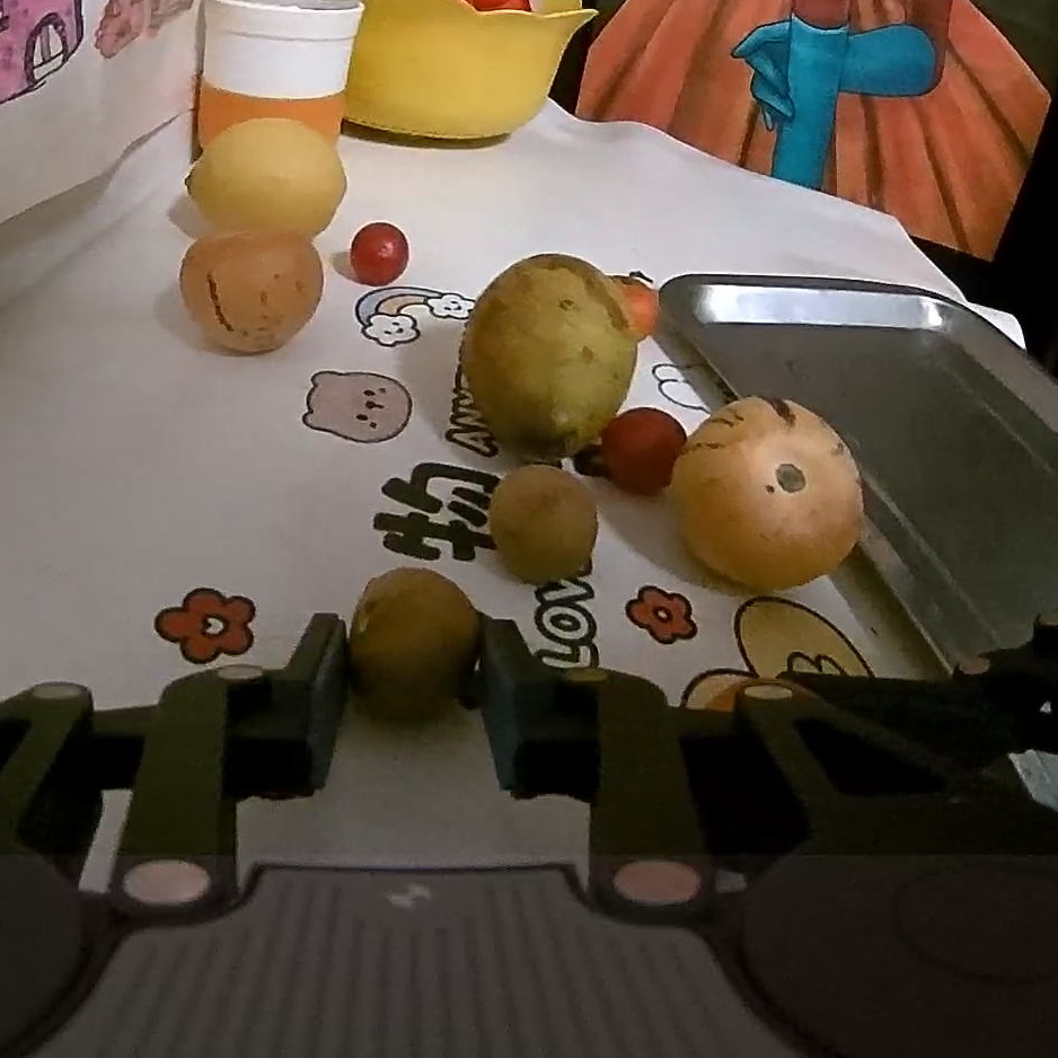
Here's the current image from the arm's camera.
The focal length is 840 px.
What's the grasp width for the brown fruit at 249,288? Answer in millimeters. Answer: approx. 44 mm
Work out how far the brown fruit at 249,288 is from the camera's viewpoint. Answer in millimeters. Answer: approx. 249 mm
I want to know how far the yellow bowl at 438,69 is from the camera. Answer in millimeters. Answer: approx. 455 mm
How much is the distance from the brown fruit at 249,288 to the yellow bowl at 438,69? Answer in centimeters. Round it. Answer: approx. 27 cm
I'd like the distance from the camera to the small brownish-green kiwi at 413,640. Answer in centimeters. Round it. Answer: approx. 15 cm
